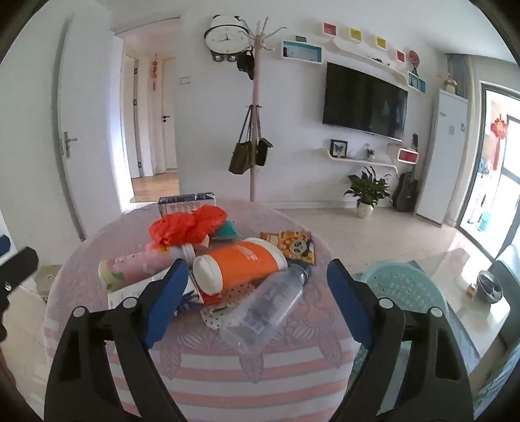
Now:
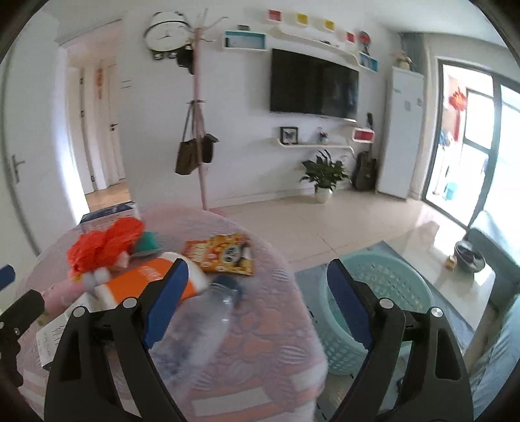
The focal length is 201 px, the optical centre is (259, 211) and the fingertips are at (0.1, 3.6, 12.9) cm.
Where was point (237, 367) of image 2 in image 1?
[301, 330]
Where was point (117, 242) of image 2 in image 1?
[205, 225]
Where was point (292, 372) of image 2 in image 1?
[340, 337]
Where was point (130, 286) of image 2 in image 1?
[229, 258]
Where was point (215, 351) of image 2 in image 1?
[286, 316]
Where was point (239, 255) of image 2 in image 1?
[306, 248]
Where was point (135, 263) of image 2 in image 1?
[216, 244]
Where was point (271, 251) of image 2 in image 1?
[328, 248]
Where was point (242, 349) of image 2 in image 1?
[306, 316]
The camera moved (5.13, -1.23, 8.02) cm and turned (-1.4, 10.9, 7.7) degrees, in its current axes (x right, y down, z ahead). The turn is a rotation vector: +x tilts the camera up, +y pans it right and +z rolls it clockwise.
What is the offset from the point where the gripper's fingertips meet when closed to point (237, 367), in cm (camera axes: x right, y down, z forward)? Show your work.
Match in image 1: (301, 330)
Lens distortion: too large to triangulate
Depth ≈ 14.9 cm
Right of the camera ≈ -2.1 cm
Down from the camera ≈ 15.1 cm
Offset = (right, down, depth) − fingertips = (-2.1, 15.1, 14.9) − (0.1, 3.6, 12.9) = (-2.2, 11.5, 2.0) cm
Between the fingers? no
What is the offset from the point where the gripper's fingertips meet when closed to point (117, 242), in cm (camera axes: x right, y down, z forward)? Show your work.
Match in image 1: (205, 225)
Lens distortion: too large to triangulate
Depth ≈ 21.9 cm
Right of the camera ≈ -19.3 cm
Down from the camera ≈ 4.3 cm
Offset = (right, down, depth) − fingertips = (-19.3, 4.3, 21.9) − (0.1, 3.6, 12.9) = (-19.4, 0.7, 9.0) cm
Between the fingers? no
